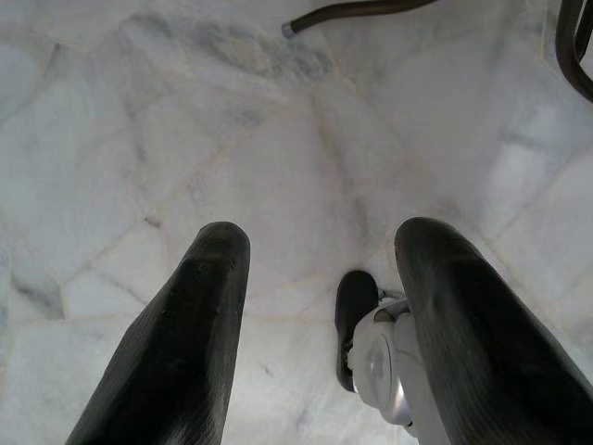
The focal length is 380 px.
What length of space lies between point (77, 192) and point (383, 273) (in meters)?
0.540

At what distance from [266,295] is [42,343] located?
390mm

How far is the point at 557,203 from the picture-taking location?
619mm

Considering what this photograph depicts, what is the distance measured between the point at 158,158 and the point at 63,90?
0.221 metres

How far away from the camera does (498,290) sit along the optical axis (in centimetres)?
6.8

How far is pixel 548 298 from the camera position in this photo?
0.613m

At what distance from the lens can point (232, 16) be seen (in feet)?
2.158

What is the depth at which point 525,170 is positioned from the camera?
624 millimetres

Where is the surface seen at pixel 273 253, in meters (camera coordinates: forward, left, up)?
(0.626, 0.043, -0.053)

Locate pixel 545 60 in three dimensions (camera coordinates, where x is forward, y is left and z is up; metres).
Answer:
(0.626, -0.409, 0.268)

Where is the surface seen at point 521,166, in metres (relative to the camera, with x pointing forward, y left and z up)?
(0.624, -0.368, 0.092)

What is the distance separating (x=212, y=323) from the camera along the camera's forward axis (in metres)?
0.062

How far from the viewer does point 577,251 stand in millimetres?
614

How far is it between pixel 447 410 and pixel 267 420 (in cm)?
62.0

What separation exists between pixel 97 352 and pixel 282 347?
30.9 centimetres

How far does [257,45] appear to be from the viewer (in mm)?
650

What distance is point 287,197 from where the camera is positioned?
24.79 inches

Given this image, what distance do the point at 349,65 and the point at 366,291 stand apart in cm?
37.9
